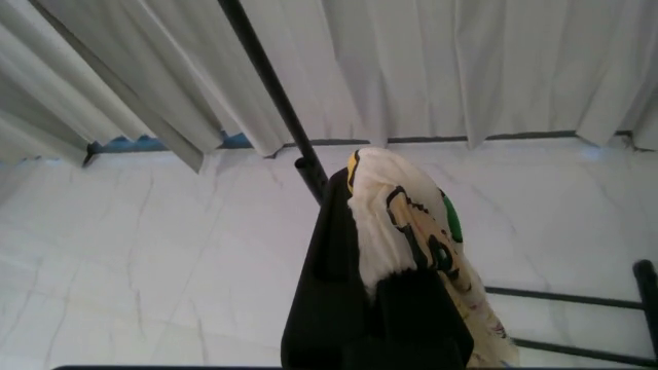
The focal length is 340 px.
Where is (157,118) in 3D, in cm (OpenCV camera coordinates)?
(-79.0, -32.0, 155.3)

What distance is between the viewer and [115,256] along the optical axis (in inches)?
64.68

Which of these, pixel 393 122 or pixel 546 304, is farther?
pixel 393 122

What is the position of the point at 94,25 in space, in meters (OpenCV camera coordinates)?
(-0.953, -0.665, 1.351)

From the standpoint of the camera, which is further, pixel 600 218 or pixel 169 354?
pixel 169 354

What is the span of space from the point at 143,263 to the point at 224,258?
0.446 meters

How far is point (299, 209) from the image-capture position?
145.9 centimetres

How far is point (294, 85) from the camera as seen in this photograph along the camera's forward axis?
140.7cm

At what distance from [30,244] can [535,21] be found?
2.649 meters

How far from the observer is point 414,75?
1.249 meters

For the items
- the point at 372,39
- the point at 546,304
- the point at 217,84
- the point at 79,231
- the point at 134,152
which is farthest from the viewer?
the point at 134,152

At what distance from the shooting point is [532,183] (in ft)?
3.937

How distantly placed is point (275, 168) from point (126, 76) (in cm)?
76.0

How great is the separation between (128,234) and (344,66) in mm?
1370

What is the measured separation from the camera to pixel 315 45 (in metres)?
1.203

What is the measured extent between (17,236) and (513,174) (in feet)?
8.789

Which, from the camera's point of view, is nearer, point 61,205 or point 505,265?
point 505,265

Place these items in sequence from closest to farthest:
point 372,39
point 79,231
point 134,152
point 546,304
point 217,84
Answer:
point 546,304 < point 372,39 < point 217,84 < point 79,231 < point 134,152

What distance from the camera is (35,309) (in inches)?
62.56

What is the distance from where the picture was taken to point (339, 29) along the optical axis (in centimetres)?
113.7

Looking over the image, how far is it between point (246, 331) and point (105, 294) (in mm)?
785

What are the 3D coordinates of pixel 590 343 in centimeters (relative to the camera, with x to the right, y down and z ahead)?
(71.0, 42.2, 89.0)

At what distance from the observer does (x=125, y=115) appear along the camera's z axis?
6.217ft
